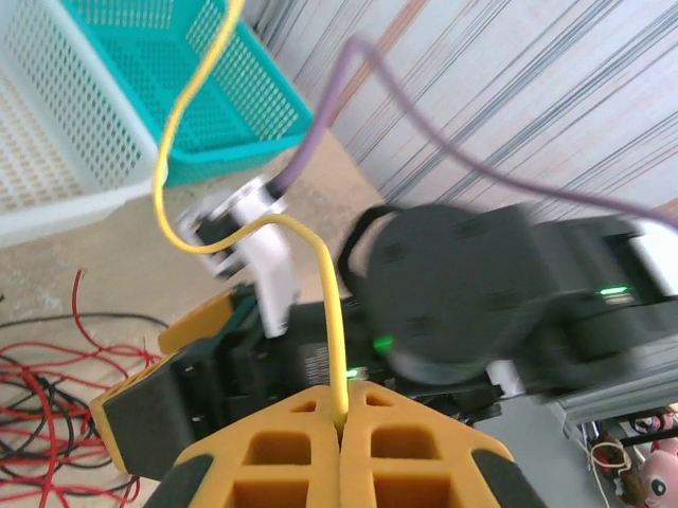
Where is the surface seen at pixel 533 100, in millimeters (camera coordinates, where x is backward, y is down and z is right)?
(-661, -245, 321)

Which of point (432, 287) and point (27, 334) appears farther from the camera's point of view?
point (27, 334)

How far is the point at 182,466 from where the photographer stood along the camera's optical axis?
2.39 inches

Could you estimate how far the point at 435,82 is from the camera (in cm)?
74.0

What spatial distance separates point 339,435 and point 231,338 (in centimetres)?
13.6

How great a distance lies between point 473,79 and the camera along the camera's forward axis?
0.703 metres

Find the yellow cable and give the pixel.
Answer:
(332, 318)

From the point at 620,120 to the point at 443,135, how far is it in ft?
0.900

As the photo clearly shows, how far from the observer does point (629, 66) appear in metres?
0.579

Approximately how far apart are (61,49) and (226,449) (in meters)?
0.541

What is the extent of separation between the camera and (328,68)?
85.6 cm

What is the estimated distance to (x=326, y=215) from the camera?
0.686 metres

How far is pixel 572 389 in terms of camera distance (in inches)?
7.43

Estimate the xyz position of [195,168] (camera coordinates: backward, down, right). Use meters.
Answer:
(-0.488, -0.098, -0.165)

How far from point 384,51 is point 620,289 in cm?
70.6

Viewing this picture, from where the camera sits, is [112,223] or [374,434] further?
[112,223]

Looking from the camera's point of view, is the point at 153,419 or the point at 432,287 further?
the point at 153,419

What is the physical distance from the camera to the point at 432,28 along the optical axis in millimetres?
713
